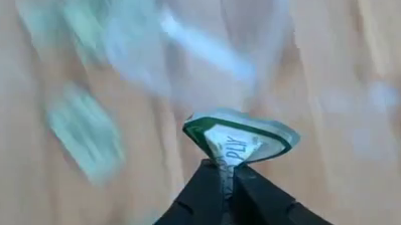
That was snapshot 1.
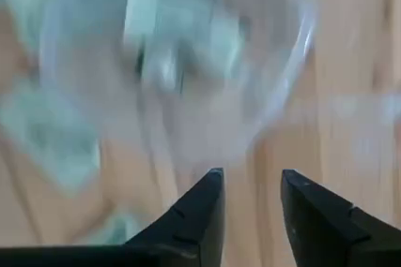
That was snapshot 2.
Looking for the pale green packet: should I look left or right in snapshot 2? left
